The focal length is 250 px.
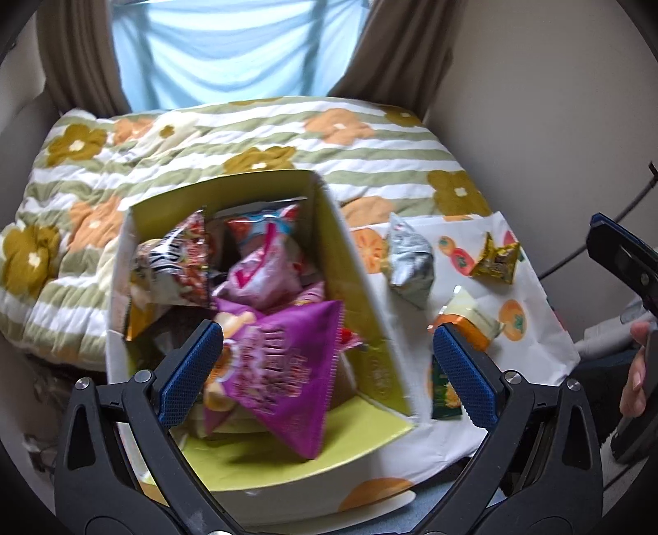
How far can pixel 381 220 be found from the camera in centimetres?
71.1

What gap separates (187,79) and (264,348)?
57.25 inches

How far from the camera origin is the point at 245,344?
0.560 ft

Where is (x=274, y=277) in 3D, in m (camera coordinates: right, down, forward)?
(-0.053, 0.025, 0.245)

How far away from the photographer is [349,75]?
3.470 feet

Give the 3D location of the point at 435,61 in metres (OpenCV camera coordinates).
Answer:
(0.568, -1.014, 0.971)

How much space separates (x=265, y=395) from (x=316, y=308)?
8.8 centimetres

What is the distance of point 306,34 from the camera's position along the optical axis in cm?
95.9

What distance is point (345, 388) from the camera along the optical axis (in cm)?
28.0

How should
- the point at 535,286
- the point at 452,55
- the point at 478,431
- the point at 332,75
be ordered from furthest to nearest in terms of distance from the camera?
the point at 332,75
the point at 452,55
the point at 535,286
the point at 478,431

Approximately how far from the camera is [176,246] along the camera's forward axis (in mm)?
197

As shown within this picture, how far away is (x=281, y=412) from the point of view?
15.7cm

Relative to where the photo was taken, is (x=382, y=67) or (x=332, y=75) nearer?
(x=382, y=67)

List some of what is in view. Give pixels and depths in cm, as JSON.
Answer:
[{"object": "snack-filled box", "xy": [362, 288], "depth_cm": 23.9}]

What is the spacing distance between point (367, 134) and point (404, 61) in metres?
0.604

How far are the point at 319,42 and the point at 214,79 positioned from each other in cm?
59.9

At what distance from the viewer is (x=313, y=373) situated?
190 mm

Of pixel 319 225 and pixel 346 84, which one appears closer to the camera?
pixel 319 225
